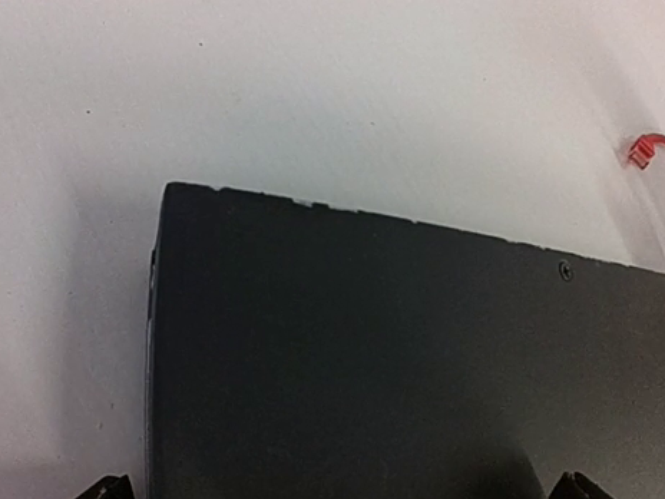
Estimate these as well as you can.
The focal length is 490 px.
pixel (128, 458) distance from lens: 10.1 cm
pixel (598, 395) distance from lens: 11.4 cm
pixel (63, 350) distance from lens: 10.2 cm
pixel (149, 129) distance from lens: 12.7 cm
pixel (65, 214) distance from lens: 11.0 cm
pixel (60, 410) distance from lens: 9.7 cm
